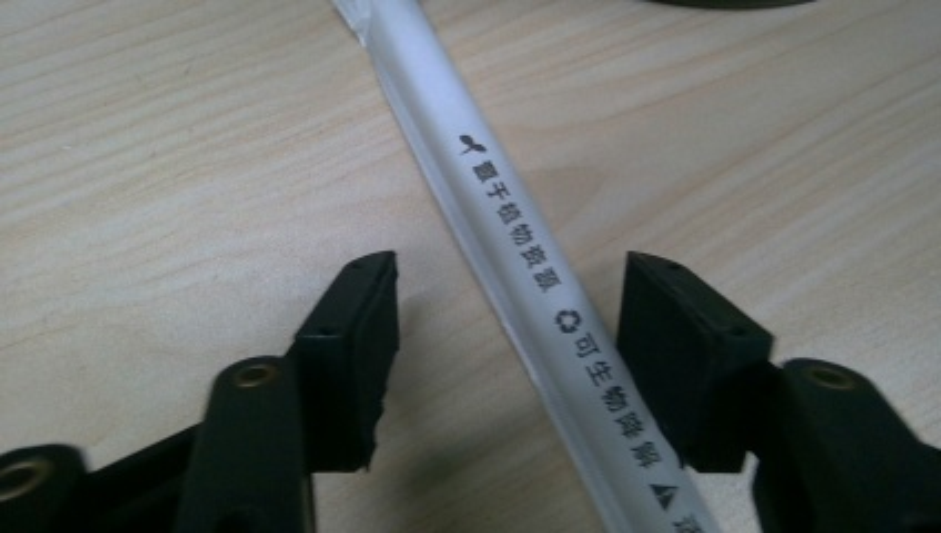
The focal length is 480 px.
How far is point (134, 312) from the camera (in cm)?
11.3
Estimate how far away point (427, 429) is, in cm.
10.4
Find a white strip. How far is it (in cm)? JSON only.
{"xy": [642, 489], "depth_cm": 8.1}
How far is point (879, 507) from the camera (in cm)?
4.6
